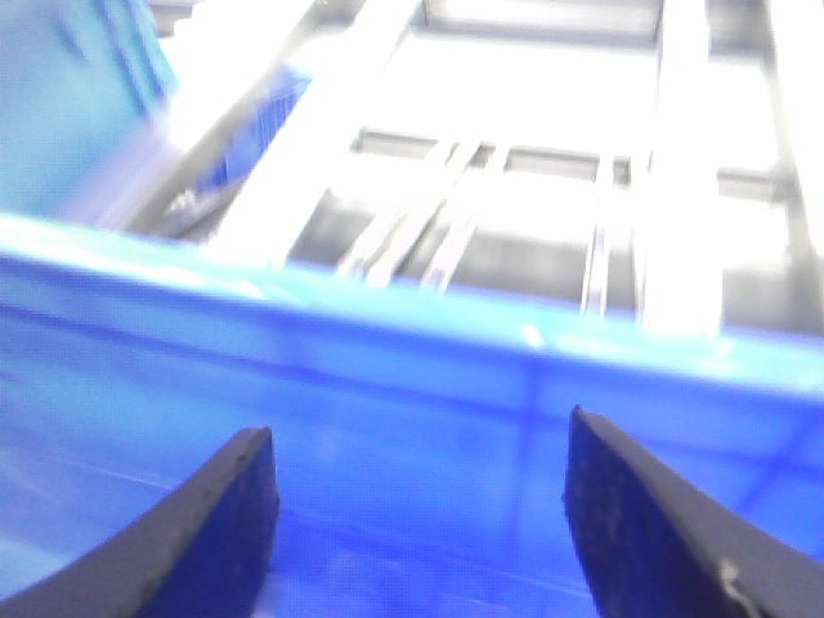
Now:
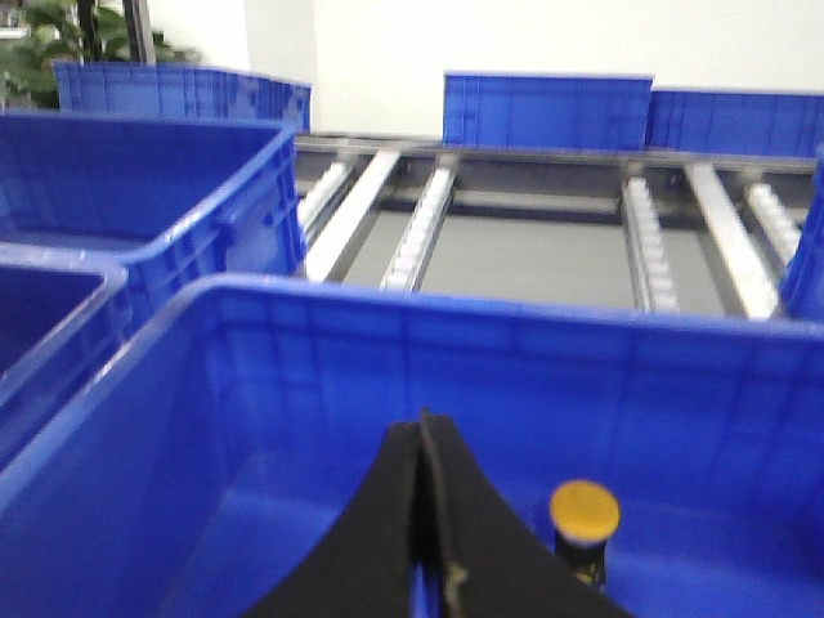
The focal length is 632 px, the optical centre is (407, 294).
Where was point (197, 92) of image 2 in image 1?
out of view
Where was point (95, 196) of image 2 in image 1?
out of view
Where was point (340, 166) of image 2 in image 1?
out of view
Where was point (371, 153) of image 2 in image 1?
out of view
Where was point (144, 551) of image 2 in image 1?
out of view
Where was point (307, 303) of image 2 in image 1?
out of view
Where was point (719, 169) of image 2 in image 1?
out of view
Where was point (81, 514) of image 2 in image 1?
out of view
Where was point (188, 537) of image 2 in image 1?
out of view
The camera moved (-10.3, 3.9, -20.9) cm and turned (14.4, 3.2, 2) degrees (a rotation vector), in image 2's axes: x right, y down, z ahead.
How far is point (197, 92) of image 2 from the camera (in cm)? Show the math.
In image 1: out of view, so can't triangulate
Depth ≈ 147.8 cm
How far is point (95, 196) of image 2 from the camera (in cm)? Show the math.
In image 1: out of view, so can't triangulate
Depth ≈ 80.1 cm
